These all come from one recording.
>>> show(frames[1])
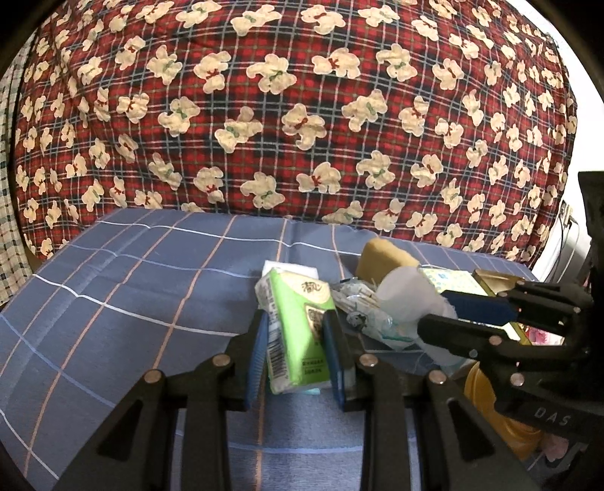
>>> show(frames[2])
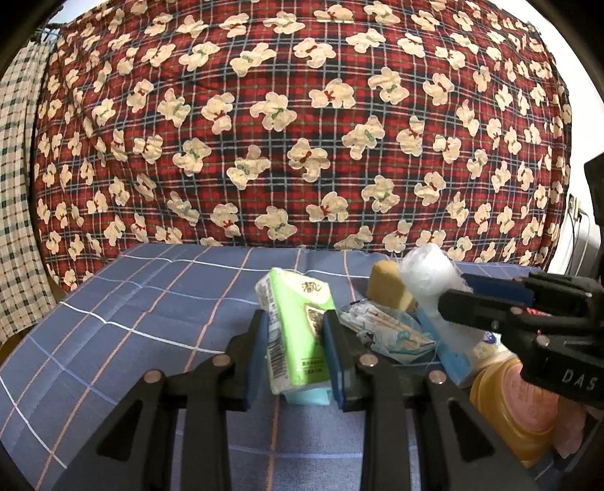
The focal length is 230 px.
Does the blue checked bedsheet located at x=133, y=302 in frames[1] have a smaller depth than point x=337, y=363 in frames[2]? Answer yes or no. No
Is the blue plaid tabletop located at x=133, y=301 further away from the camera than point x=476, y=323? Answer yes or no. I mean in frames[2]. Yes
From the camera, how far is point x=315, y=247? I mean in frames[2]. Approx. 45.5 cm
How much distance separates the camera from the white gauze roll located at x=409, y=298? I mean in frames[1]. Approx. 11.7 cm
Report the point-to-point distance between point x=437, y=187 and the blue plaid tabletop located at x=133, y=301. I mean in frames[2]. Approx. 56.4 cm
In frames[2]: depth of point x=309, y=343 Approx. 10.9 cm
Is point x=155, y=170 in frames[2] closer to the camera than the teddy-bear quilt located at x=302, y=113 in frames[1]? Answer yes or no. No
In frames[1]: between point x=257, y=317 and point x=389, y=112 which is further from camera Point x=389, y=112
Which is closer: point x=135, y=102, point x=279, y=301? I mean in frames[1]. Point x=279, y=301
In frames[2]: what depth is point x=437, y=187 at Approx. 38.3 cm
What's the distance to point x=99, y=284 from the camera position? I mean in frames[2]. Approx. 28.2 cm
